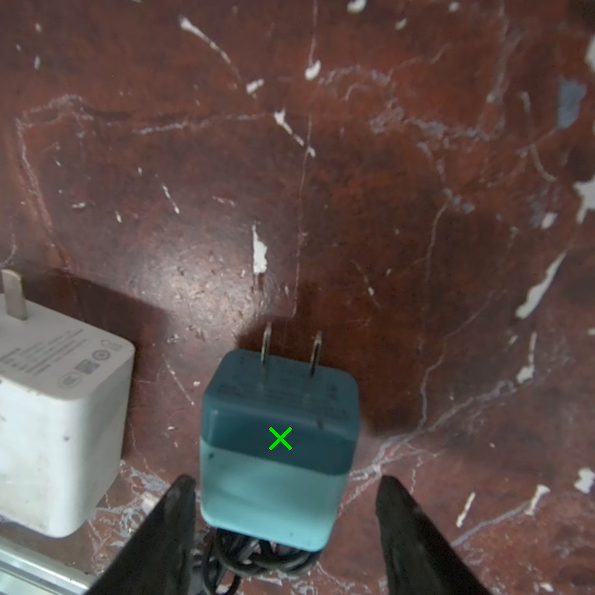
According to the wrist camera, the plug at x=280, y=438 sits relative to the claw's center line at 0.8 in up.
